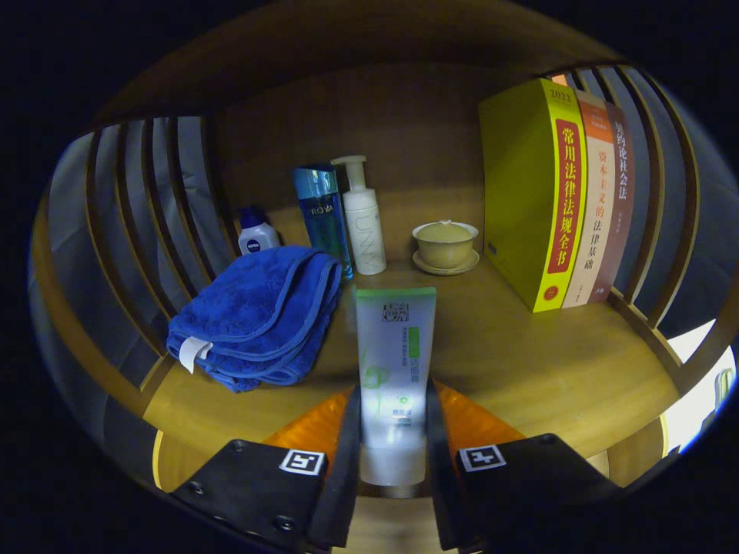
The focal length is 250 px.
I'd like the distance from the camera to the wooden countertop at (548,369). 6.2 in, roughly.
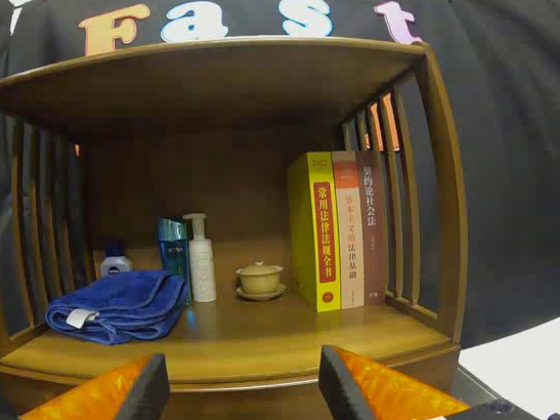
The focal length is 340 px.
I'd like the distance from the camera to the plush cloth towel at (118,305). 15.5 in, roughly.
